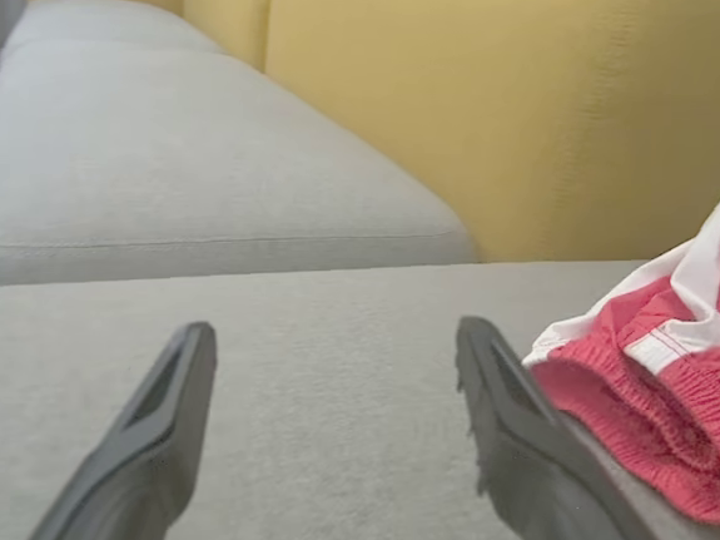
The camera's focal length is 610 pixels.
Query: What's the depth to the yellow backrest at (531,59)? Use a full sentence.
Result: The picture puts the yellow backrest at (531,59) at a depth of 26.8 inches.
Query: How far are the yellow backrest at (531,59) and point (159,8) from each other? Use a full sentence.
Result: Measured in 3D, the distance from the yellow backrest at (531,59) to point (159,8) is 81.4 inches.
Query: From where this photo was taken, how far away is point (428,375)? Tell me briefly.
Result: The depth of point (428,375) is 12.8 inches.
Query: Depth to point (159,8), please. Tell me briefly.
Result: The camera depth at point (159,8) is 92.1 inches.
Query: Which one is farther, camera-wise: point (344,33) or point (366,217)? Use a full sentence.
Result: Given point (344,33) and point (366,217), the farther one from the lens is point (344,33).
